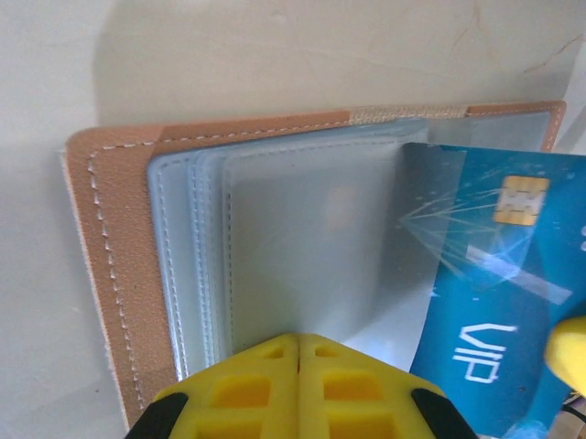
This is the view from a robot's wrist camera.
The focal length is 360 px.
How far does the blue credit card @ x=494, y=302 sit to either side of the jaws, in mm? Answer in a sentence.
The off-center distance of the blue credit card @ x=494, y=302 from the gripper centerline is 51 millimetres to the right.
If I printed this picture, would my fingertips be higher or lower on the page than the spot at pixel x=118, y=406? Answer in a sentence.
The fingertips are higher in the picture.
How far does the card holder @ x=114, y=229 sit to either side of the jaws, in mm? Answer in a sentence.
The off-center distance of the card holder @ x=114, y=229 from the gripper centerline is 32 millimetres to the left.
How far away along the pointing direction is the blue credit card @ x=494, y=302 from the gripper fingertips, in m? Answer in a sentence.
Measured along the approach axis, the fingertips are short of the blue credit card @ x=494, y=302 by 0.006 metres.
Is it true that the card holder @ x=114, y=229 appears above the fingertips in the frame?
Yes.
